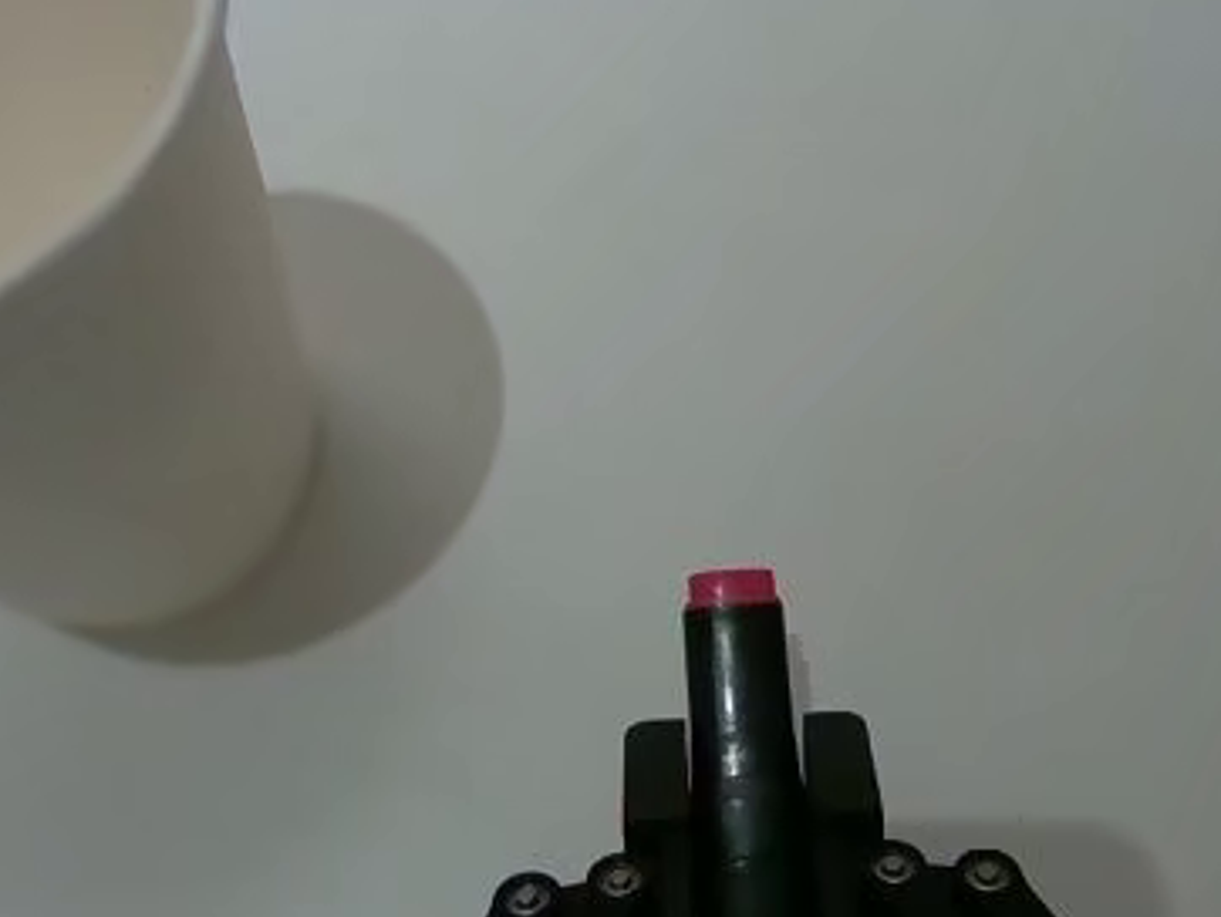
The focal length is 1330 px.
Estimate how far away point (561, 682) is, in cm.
22.7
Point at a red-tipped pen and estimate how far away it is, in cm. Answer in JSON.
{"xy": [723, 648], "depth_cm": 16.4}
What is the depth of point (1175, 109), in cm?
29.0
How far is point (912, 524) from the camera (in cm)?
24.4
